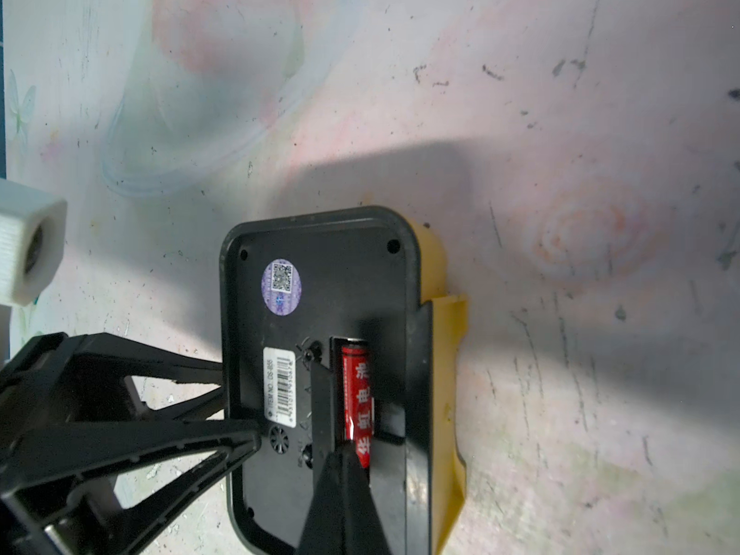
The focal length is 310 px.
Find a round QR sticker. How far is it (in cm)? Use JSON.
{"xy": [282, 286], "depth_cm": 14.1}
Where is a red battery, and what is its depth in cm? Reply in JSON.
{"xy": [356, 371], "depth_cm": 11.7}
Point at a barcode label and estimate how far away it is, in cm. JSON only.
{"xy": [279, 361], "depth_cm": 14.3}
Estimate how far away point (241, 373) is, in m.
0.156
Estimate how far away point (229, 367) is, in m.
0.153
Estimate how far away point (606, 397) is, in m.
0.111
